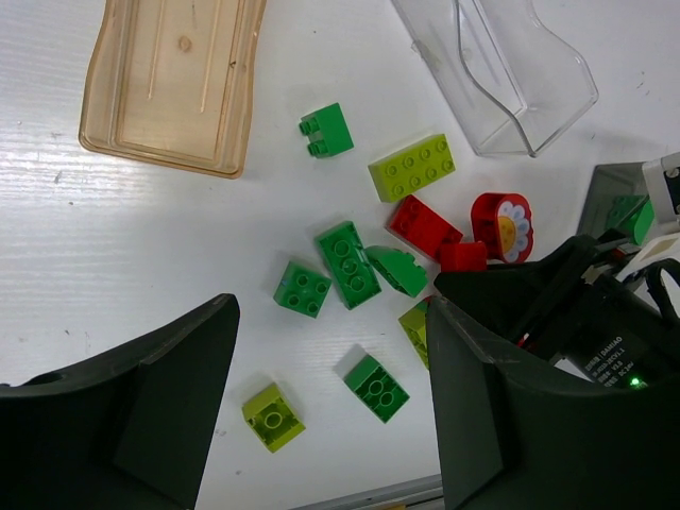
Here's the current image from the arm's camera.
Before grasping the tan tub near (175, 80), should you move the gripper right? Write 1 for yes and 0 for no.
0

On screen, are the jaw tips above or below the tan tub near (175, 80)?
Below

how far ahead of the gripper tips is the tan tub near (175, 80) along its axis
Roughly 17.6 cm

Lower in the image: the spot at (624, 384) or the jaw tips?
The spot at (624, 384)

